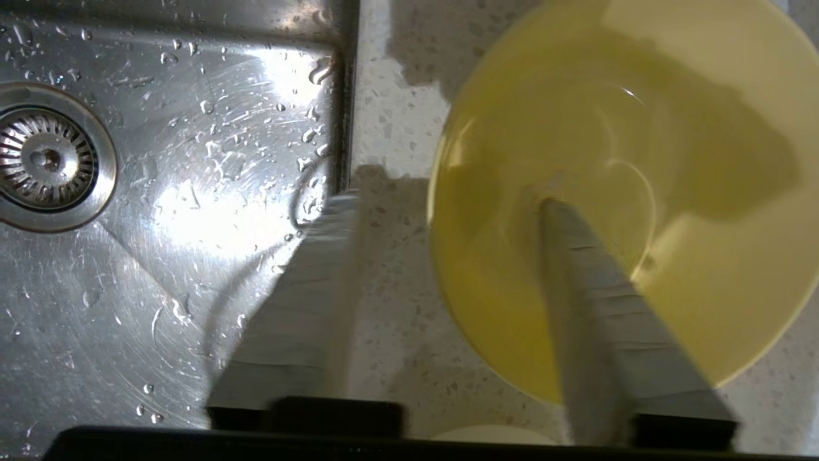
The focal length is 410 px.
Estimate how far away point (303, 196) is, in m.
0.361
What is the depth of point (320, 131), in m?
0.353
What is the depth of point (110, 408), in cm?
36.9
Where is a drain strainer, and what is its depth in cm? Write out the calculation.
Pixel: (58, 159)
Edges: (58, 91), (58, 230)
Size in the image = 230 - 91 = 139 px
Real size ≈ 11.3 cm
Depth = focal length · real size / size in the image = 410 · 11.3 / 139 = 33.3 cm
